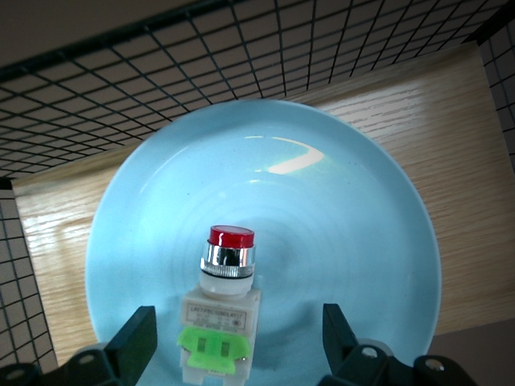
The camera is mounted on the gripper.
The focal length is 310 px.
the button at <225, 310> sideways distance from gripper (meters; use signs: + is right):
-0.006
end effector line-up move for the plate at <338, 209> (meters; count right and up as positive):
+0.053, +0.054
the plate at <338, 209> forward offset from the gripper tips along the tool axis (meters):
0.011
